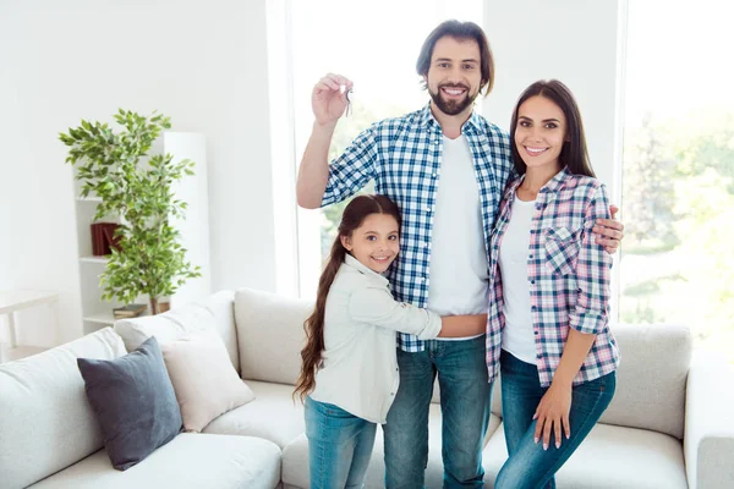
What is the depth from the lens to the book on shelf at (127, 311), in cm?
384.8
